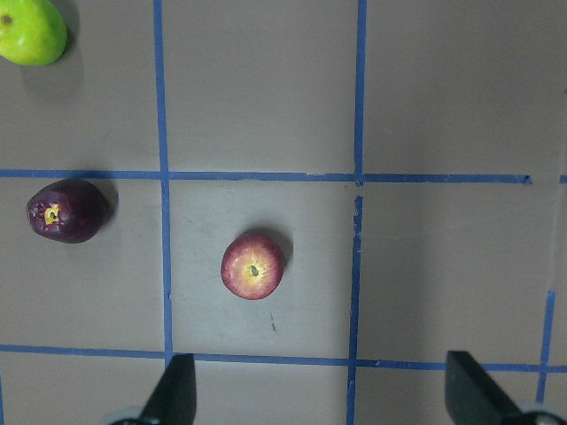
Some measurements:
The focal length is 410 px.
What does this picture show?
A top-down view of a grey surface marked with a blue tape grid, with a green, a dark purple and a red fruit-like object on it and dark gripper fingers at the bottom edge.

Tell me the up/down offset of the dark purple apple @ 66,210 relative to the end effector's line of sight in the wrist image. Tell me briefly.
Estimate: 3 cm up.

How much further along its pointing direction must the tool tip go to reach the level of the red apple @ 252,266? Tell me briefly.
30 cm forward.

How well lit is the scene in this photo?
Evenly and fairly brightly lit

How far to the side of the end effector does the dark purple apple @ 66,210 lie? Tell me briefly.
Should be 25 cm to the left.

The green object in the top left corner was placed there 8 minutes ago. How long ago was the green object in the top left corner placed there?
It was placed there 8 minutes ago.

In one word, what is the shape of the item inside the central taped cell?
Round

